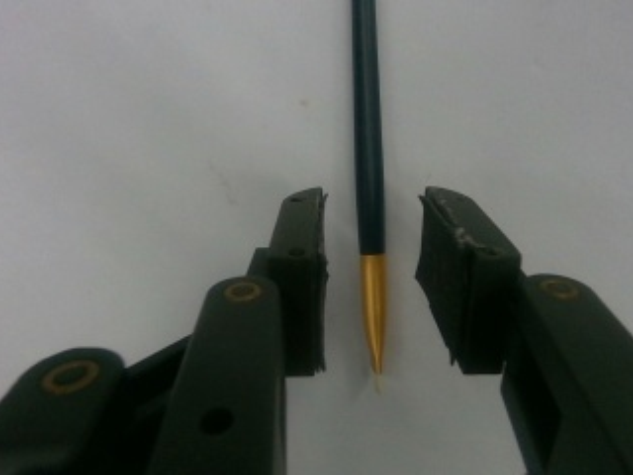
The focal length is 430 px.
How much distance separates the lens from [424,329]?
12.9cm

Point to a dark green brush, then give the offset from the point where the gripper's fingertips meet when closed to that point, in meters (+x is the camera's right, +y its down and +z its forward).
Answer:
(368, 149), offset (-0.001, -0.031, 0.007)

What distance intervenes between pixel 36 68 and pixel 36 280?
0.210ft

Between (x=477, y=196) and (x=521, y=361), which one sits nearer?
(x=521, y=361)

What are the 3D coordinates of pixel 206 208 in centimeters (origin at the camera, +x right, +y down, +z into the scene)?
(-3.3, -0.9, 13.1)

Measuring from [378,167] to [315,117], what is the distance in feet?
0.076

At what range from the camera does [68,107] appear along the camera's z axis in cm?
13.0

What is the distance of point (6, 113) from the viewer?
13.3cm

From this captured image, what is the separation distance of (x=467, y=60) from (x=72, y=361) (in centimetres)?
11.4

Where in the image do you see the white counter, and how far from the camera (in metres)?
[84,119], 0.130 metres

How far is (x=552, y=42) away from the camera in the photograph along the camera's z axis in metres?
0.112

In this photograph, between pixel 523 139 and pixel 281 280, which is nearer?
pixel 281 280

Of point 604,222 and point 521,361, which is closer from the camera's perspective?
point 521,361

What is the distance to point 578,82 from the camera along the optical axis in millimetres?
113

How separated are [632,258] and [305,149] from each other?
100 millimetres

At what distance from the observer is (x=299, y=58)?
0.121 metres

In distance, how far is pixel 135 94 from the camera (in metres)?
0.128

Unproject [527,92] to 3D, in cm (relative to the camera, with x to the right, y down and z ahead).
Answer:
(5.8, -4.0, 11.5)

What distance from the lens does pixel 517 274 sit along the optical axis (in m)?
0.074
